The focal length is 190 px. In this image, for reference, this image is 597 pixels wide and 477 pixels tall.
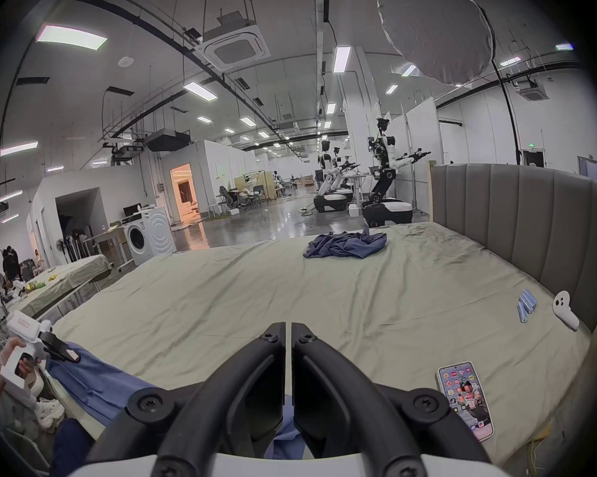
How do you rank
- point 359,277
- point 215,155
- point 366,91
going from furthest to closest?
1. point 215,155
2. point 366,91
3. point 359,277

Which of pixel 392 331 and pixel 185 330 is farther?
pixel 185 330

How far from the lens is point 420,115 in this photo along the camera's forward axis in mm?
2191

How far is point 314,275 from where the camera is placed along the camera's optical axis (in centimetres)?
64.6

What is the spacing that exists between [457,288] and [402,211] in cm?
219.7

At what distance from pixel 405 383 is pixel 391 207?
2.464 m

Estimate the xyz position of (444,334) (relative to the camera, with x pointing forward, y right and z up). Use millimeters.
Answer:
(293, 302, -192)

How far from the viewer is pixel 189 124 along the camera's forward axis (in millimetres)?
6081

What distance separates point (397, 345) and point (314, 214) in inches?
155.49

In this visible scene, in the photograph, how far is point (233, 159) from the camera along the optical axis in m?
7.089

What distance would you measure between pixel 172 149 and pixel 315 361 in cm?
854.2

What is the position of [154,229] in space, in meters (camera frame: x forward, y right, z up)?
(2.393, -2.151, 0.147)

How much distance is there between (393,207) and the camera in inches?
93.13

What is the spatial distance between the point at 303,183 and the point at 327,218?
145.91 inches

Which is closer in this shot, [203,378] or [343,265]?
[203,378]

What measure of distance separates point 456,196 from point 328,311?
33.65 inches

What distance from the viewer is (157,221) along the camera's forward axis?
2.481 meters

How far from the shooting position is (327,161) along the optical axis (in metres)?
3.952

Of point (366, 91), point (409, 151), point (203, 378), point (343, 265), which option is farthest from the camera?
point (366, 91)

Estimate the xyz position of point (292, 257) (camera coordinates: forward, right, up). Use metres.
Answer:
(0.831, -0.025, -0.082)

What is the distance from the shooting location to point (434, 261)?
58.4 cm

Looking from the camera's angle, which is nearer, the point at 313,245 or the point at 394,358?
the point at 394,358

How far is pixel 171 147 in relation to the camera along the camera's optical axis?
19.214 ft
